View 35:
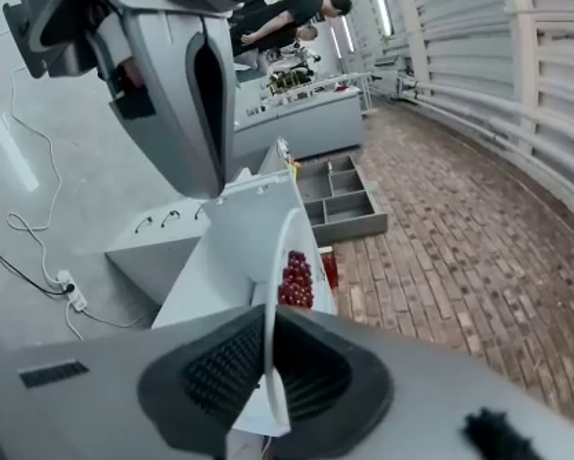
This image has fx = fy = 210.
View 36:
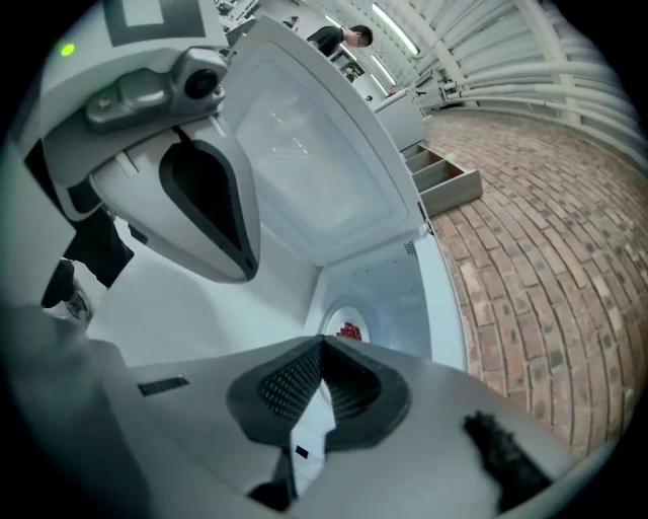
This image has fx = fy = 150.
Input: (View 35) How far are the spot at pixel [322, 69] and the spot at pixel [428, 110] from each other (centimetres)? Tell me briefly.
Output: About 413.4 cm.
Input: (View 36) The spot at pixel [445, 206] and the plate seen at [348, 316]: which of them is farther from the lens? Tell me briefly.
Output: The spot at pixel [445, 206].
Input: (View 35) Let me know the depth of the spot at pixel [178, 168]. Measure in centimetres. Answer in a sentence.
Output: It's roughly 10.2 cm from the lens.
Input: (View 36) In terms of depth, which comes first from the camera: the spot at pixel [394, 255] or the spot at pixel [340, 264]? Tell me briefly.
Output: the spot at pixel [394, 255]
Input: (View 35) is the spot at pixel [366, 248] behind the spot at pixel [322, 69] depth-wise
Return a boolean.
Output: false
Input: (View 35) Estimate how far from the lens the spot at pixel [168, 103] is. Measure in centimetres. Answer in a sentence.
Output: I'd estimate 6.9 cm.
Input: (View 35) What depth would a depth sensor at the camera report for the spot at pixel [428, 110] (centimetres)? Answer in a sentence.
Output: I'd estimate 209.1 cm.
